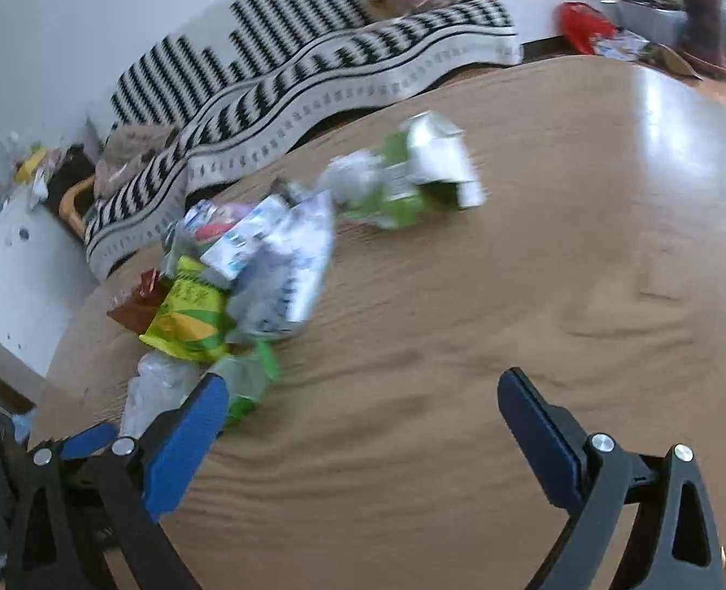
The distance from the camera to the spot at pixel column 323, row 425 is 6.9 in.
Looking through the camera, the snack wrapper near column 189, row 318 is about 8.5 in away.
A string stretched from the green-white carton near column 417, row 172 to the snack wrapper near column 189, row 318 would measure 7.6 in.
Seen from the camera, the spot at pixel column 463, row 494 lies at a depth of 4.9 in.
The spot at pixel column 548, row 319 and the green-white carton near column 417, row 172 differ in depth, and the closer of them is the spot at pixel column 548, row 319.
